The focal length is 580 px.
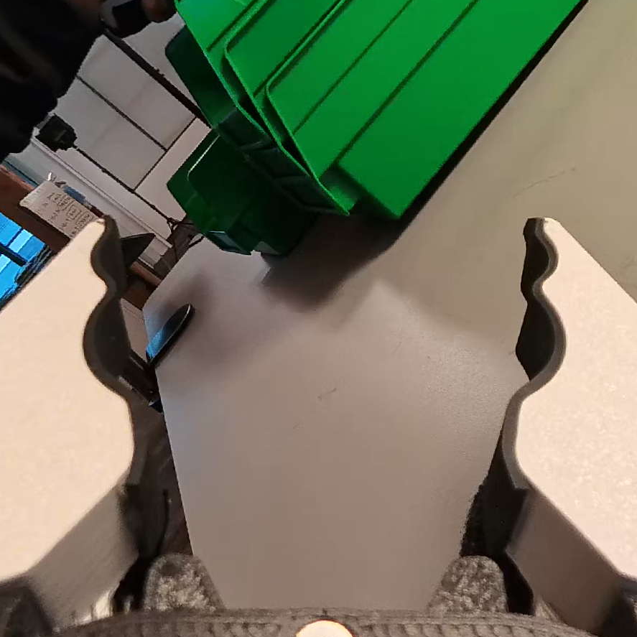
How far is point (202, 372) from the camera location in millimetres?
446

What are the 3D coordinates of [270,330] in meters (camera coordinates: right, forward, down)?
(-0.032, 0.394, 0.005)

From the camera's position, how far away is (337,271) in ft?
1.198

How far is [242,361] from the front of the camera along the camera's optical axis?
399 millimetres

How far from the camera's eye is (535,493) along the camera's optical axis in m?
0.071

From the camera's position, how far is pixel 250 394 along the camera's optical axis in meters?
0.355

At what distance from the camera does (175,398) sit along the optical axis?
1.508 ft

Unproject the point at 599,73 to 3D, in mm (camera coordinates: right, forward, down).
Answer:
(137, 268, -121)

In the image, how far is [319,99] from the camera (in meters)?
0.279

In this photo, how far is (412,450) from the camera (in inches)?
8.46

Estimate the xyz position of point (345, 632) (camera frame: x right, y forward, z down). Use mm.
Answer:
(3, 56, 28)

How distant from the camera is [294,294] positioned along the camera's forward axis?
1.316ft
